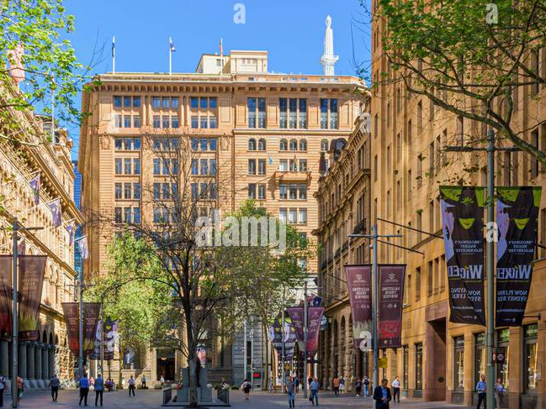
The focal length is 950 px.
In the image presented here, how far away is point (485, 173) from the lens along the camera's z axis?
1746 inches

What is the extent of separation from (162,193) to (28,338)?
999 centimetres

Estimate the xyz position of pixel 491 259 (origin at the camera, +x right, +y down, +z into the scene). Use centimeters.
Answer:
(568, 146, 2479)

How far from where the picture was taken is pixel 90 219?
148 ft

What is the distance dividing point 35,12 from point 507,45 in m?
10.7

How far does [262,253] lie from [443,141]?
19086 mm

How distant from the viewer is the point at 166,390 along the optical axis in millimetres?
47071

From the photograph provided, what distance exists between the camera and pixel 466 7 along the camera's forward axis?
20566 mm

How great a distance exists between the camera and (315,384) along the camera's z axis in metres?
52.0

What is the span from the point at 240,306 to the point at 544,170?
2805cm

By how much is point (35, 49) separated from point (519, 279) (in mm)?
15898

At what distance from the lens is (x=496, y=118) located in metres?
20.9

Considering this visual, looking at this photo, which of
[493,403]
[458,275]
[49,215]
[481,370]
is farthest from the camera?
[49,215]

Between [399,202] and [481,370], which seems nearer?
[481,370]

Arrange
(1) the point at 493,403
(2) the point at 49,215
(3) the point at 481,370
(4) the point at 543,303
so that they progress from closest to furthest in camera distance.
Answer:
(1) the point at 493,403 < (4) the point at 543,303 < (3) the point at 481,370 < (2) the point at 49,215

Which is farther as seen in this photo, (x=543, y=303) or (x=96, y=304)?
(x=96, y=304)

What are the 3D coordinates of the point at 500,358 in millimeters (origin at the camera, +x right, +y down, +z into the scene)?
(10639, 7225, 44362)

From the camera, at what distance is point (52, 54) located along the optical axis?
2221 cm

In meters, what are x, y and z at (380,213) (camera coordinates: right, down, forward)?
(7.90, 0.72, 70.07)

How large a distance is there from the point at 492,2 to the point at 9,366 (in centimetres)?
6481

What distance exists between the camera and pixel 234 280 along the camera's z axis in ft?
168

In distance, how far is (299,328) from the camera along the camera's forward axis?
234 ft

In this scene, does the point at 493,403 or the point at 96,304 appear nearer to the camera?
the point at 493,403
